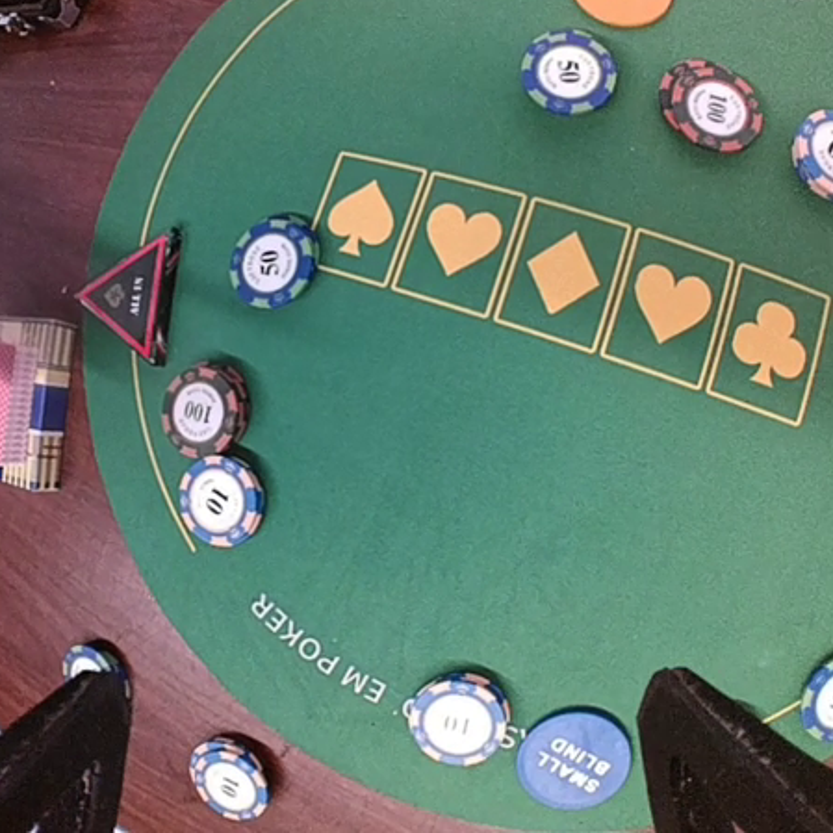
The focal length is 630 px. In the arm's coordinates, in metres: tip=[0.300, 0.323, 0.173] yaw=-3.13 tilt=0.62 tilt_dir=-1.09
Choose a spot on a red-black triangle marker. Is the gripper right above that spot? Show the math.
Red-black triangle marker: at (132, 294)
Where the gripper would land: (505, 566)
Gap right in the image ≈ -0.171 m
Gap up in the image ≈ 0.125 m
Image right, in the arm's axes = (cos(yaw), sin(yaw)) = (cos(-3.13), sin(-3.13)) = (-1.000, -0.012)
Image up, in the arm's axes = (-sin(yaw), cos(yaw)) = (0.012, -1.000)
Move = gap right × image right + gap up × image up = -0.171 × (-1.000, -0.012) + 0.125 × (0.012, -1.000) = (0.173, -0.123) m
Goal = tip + move = (0.300, 0.323) + (0.173, -0.123) = (0.473, 0.200) m
Length of the move = √(0.173² + (-0.123)²) = 0.212 m
Lined up (within 0.02 m)? 0.212 ≥ 0.02, so no
